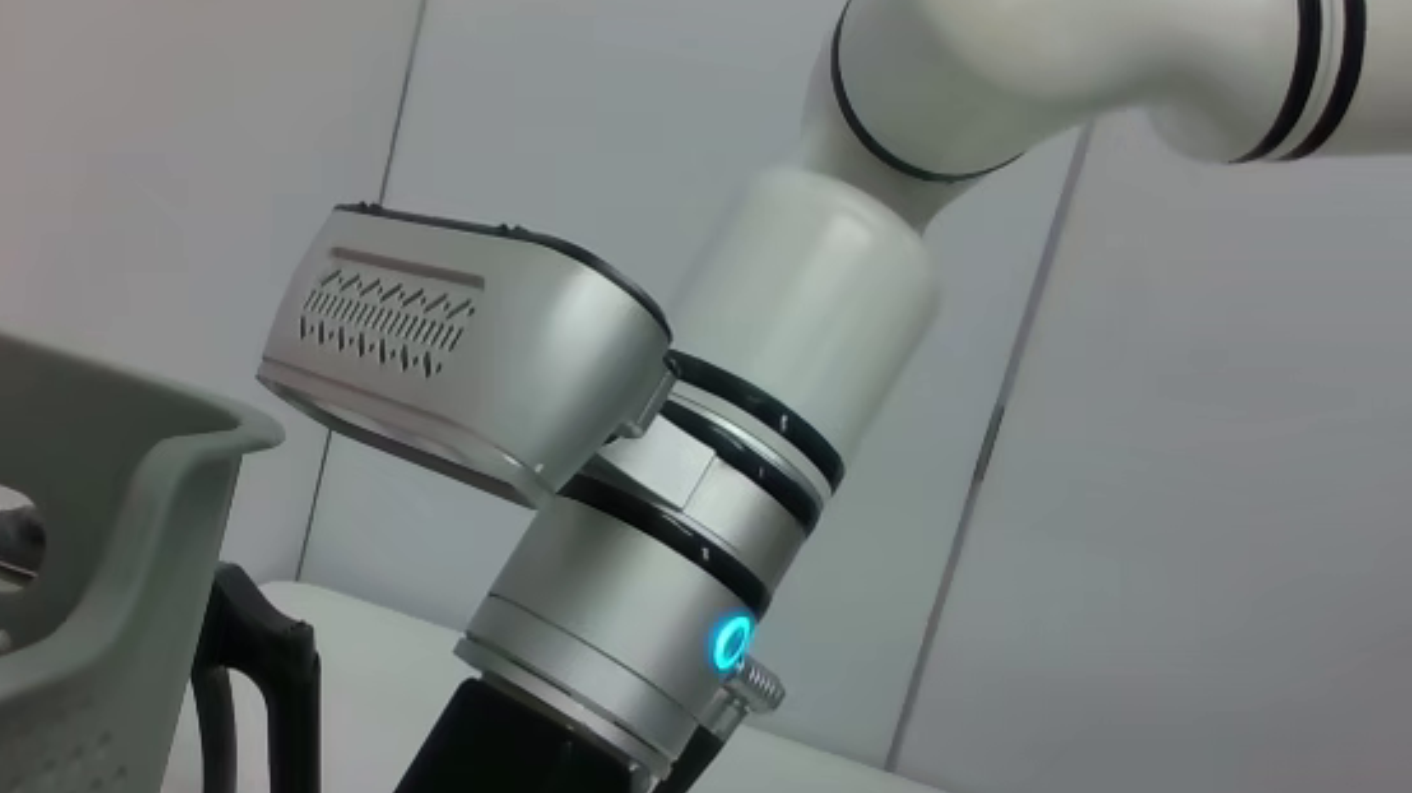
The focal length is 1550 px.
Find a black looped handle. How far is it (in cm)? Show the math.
Pixel: (248, 636)
Opposite edges: (202, 734), (319, 734)
Size in pixels = 319 - 202 = 117 px
Actual size ≈ 4.0 cm
Depth = focal length * actual size / size in pixels = 1550 * 4.0 / 117 = 53.0 cm
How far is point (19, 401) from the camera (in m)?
0.39
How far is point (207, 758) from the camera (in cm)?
51.2
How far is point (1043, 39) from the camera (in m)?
0.34
